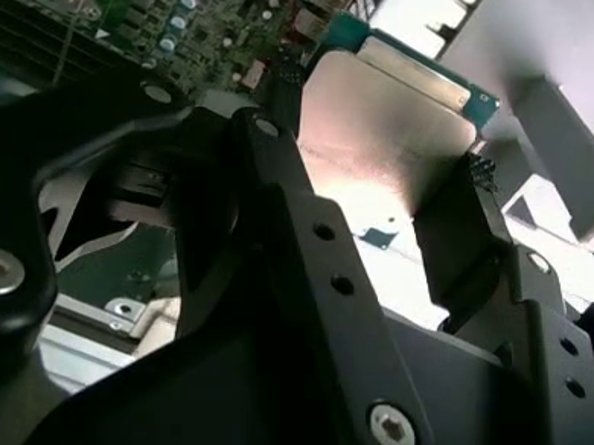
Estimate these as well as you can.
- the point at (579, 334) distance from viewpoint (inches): 3.8
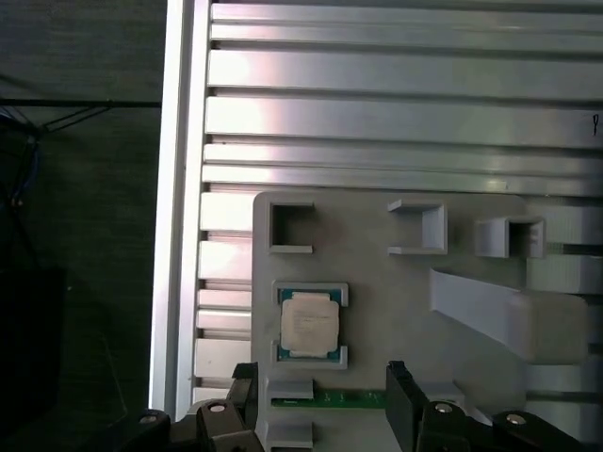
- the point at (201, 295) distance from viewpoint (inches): 12.1
